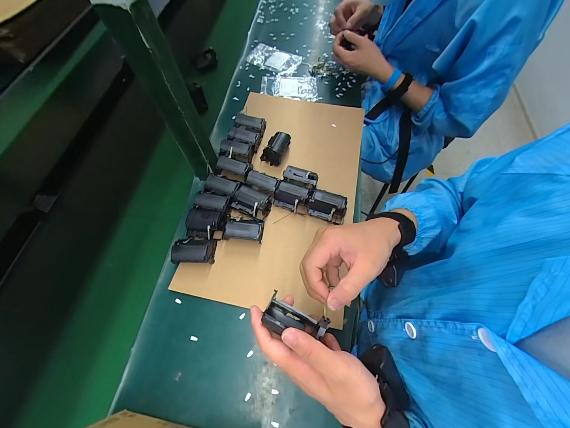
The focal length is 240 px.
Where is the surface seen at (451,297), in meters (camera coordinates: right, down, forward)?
(0.183, 0.092, 0.268)

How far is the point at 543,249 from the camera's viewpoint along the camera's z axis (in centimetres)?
20.7

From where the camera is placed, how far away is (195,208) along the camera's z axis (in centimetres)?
45.6

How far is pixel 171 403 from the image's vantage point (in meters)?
0.36

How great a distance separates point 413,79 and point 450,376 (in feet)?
2.07

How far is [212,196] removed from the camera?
18.25 inches

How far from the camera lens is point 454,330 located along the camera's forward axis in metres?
0.25

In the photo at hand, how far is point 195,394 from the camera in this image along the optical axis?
36.3 cm

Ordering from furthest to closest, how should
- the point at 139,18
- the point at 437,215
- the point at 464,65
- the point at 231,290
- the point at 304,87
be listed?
the point at 304,87 > the point at 464,65 > the point at 231,290 > the point at 437,215 > the point at 139,18

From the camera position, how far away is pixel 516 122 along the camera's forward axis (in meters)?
1.41

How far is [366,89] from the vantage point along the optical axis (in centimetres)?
81.4

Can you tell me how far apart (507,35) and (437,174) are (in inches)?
44.32

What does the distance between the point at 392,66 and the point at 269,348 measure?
0.72 metres

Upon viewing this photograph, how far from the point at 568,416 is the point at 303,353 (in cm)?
17.8

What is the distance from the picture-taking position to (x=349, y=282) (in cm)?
26.6

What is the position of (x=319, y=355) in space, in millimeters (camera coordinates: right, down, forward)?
(33, 135, 233)

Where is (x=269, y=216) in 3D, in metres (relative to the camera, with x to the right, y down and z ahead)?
(-0.031, 0.006, 0.493)

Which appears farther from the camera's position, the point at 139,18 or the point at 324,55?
the point at 324,55

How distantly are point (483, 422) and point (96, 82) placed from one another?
1237mm

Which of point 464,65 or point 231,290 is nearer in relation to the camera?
point 231,290

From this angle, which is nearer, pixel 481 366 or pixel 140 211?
pixel 481 366

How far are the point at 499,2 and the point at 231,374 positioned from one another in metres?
0.72

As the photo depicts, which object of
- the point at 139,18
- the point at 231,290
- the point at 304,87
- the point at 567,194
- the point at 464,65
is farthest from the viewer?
the point at 304,87
